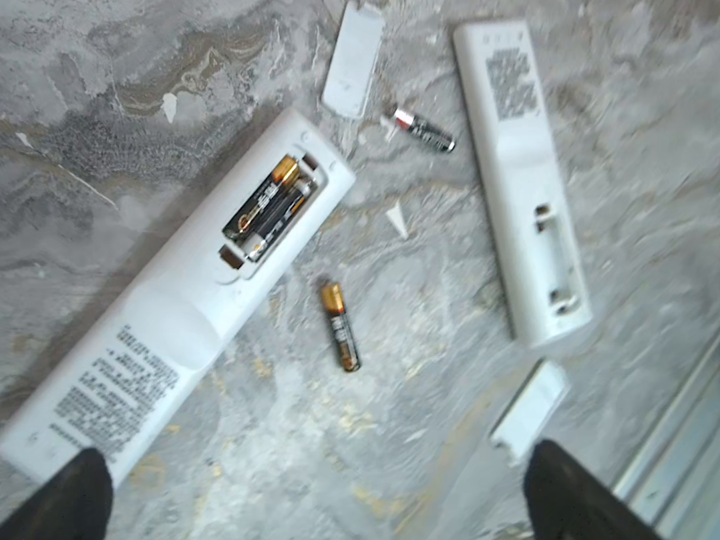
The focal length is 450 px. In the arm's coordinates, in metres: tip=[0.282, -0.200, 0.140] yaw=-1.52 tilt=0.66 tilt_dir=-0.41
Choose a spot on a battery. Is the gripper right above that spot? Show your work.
Battery: pixel (332, 293)
Going straight down, the gripper lands at: (223, 360)
Offset right in the image: about 0.053 m
Offset up in the image: about 0.029 m
Image right, in the arm's axes = (cos(yaw), sin(yaw)) = (cos(-1.52), sin(-1.52)) = (0.051, -0.999)
Image up, in the arm's axes = (-sin(yaw), cos(yaw)) = (0.999, 0.051)
Move = offset right * image right + offset up * image up = 0.053 * (0.051, -0.999) + 0.029 * (0.999, 0.051) = (0.032, -0.051) m
Goal = tip + move = (0.282, -0.200) + (0.032, -0.051) = (0.314, -0.251) m
Distance to move = sqrt(0.032^2 + (-0.051)^2) = 0.060 m
Lined up (within 0.02 m)? 0.060 >= 0.02, so no
